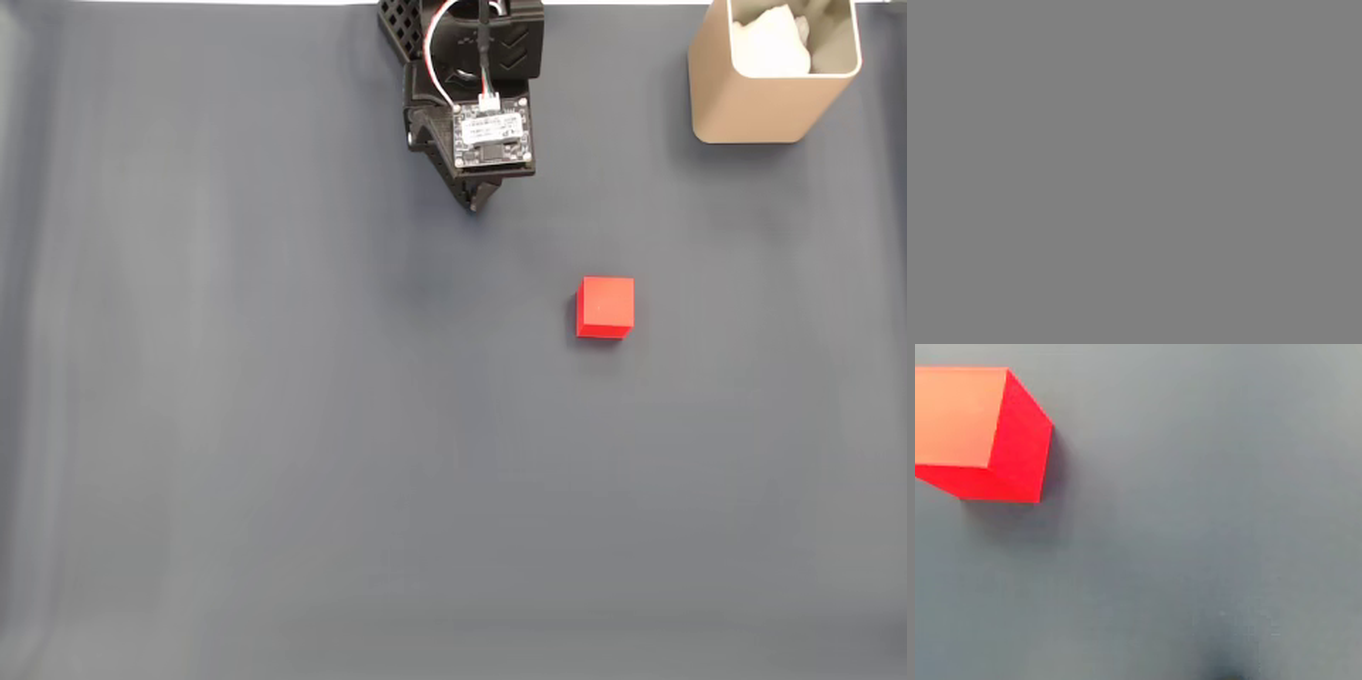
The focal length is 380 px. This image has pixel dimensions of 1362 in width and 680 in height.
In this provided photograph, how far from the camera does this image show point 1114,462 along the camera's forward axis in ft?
0.521

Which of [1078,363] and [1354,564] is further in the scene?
[1078,363]

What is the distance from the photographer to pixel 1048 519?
15.7 cm

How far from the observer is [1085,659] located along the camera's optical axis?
0.450ft

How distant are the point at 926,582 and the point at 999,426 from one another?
2.88 inches

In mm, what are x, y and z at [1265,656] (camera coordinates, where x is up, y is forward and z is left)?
(-51, 125, -45)

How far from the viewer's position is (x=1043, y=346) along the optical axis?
0.599 ft

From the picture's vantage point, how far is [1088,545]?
0.493ft

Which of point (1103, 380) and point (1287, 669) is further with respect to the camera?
point (1103, 380)

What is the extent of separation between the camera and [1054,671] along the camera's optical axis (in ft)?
0.453

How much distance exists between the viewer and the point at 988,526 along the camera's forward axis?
0.529 ft

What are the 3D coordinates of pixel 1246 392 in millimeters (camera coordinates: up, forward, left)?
(48, 157, -45)

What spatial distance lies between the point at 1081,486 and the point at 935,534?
0.064 meters

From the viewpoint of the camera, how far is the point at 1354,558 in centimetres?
12.9

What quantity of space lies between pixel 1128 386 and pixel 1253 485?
68 mm

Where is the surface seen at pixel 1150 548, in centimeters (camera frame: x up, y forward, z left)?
(-1.5, 14.5, -0.5)

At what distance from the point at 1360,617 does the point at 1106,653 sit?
0.091m

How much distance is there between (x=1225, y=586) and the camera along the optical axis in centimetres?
13.5

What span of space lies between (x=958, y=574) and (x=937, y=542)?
0.018 m

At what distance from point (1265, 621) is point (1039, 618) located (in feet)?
0.278
